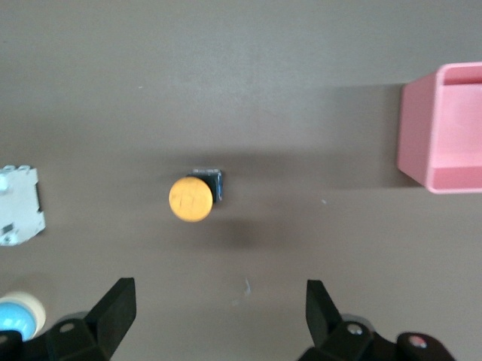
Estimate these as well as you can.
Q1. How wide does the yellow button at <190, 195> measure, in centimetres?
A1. 3.8 centimetres

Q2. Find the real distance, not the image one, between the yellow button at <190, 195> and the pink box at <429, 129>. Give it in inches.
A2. 8.5 inches

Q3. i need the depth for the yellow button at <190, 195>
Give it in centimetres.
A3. 25.2 centimetres

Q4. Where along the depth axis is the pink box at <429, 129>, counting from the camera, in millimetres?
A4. 251 millimetres

